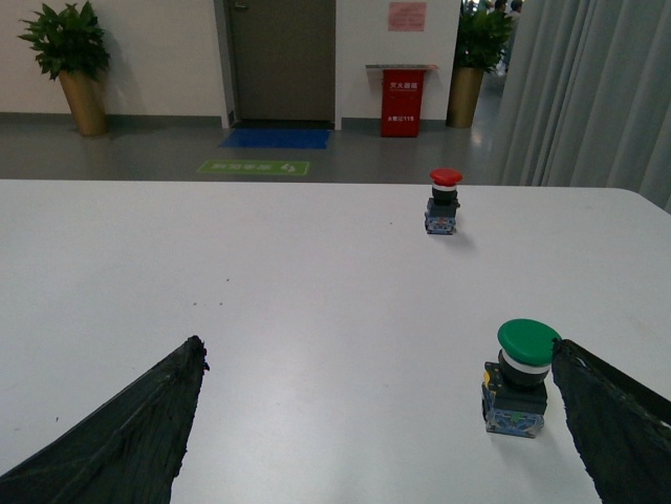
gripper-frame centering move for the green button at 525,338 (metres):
right by 0.10, down by 0.09
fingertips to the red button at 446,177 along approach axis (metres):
0.39
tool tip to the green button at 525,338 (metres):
0.17
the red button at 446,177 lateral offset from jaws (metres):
right by 0.12
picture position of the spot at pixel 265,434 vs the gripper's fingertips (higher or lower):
lower
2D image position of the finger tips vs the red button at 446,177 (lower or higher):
lower
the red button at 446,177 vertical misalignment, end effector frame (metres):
down by 0.09
